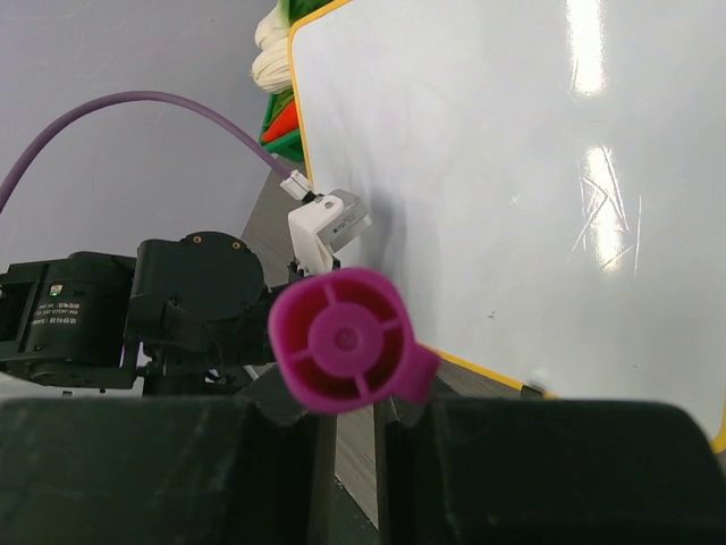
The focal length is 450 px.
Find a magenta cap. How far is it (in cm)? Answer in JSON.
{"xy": [346, 349], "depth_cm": 6.5}
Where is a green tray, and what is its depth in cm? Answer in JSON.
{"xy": [288, 147], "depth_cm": 60.6}
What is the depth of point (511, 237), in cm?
27.2
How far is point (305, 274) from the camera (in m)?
0.364
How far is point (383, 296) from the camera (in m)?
0.067
